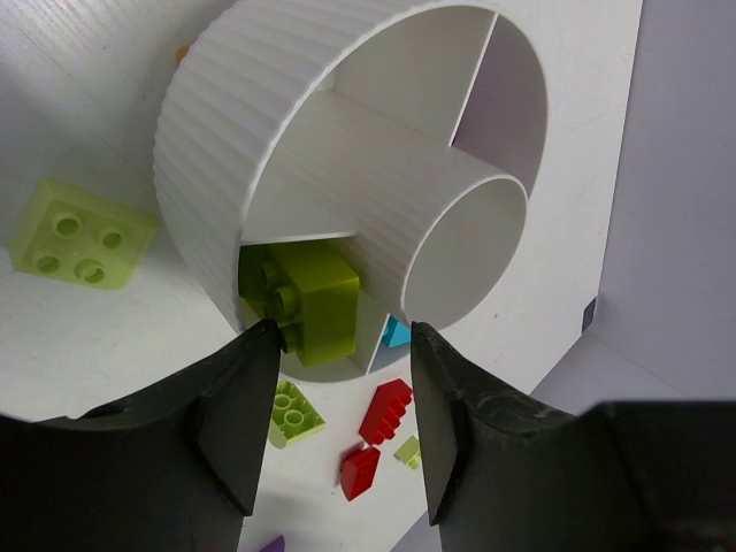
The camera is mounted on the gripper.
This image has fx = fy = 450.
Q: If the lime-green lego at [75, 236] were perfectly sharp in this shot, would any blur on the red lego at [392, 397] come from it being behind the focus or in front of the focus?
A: behind the focus
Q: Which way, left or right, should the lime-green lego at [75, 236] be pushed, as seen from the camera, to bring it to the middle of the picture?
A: right
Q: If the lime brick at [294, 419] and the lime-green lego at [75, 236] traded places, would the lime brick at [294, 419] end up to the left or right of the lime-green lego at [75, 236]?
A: left
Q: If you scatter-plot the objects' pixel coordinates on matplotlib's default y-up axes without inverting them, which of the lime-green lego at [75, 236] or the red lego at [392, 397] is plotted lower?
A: the lime-green lego
